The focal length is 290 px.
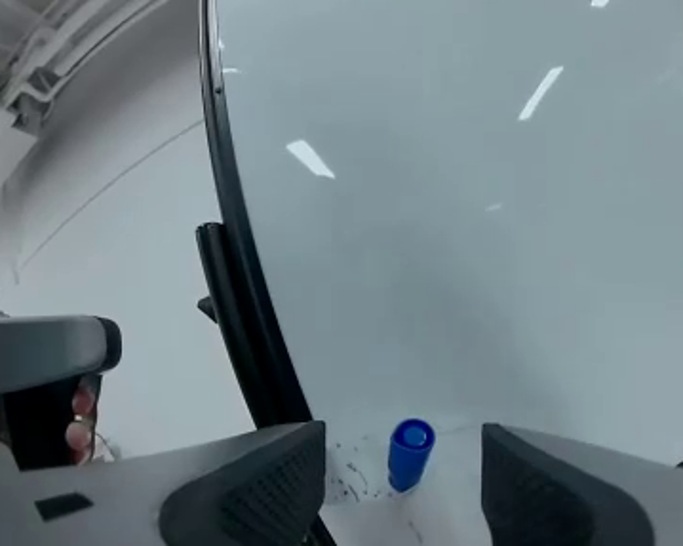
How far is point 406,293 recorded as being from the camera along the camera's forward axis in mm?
174

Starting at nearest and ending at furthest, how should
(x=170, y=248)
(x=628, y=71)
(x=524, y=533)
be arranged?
(x=524, y=533) → (x=628, y=71) → (x=170, y=248)

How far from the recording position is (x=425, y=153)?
17.4 cm

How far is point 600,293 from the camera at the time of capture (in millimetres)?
141

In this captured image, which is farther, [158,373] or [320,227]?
[158,373]

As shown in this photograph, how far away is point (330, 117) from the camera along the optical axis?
0.628 ft

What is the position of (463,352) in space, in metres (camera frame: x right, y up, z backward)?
(0.075, -0.050, -0.163)

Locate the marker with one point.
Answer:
(409,453)

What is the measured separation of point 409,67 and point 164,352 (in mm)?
1611

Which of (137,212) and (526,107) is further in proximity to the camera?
(137,212)

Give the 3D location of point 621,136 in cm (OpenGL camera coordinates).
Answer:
(19.9, 10.6, -13.8)

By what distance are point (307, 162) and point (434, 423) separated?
195 millimetres

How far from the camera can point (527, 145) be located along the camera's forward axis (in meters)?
0.157

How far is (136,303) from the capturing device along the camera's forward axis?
4.643ft

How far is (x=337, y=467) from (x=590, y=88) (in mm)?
340

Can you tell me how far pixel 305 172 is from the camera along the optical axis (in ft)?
0.636

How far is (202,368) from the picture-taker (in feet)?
4.261

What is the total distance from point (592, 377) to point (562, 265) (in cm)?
8.1
